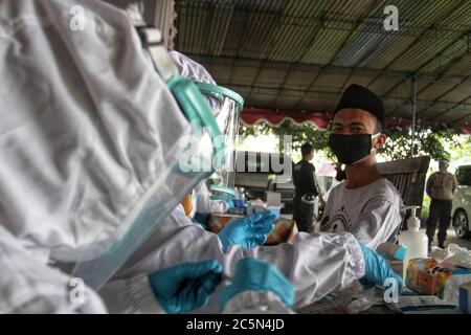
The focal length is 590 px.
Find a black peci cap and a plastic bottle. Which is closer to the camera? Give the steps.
Black peci cap: pixel (362, 102), depth ≈ 179.9 cm
Plastic bottle: pixel (413, 240), depth ≈ 152.6 cm
Compare the depths: 152.6 < 179.9
Closer: plastic bottle
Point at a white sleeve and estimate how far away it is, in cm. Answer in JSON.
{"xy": [293, 261], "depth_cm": 97.8}
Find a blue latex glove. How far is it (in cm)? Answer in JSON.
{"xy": [258, 282], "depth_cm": 82.6}
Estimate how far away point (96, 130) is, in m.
0.825
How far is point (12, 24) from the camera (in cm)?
82.3
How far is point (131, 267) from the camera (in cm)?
99.2
